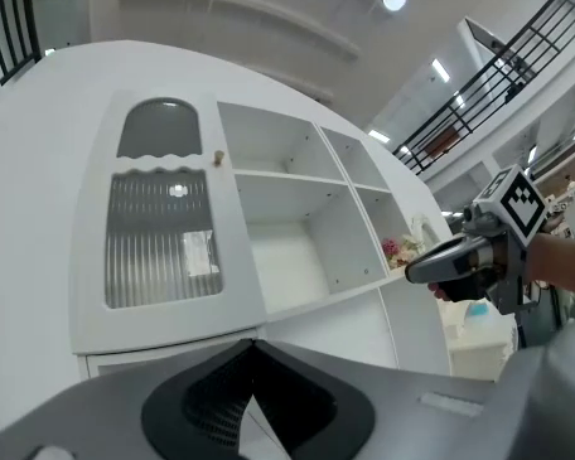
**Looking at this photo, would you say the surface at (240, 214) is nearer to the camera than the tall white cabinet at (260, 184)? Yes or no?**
yes

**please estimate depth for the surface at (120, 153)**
Around 28.1 cm.

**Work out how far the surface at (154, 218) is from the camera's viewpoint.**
It's 26.9 cm away.

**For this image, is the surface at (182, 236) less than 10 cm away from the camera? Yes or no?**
no

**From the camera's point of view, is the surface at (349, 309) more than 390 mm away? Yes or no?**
yes

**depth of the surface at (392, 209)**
The depth is 76.6 cm.

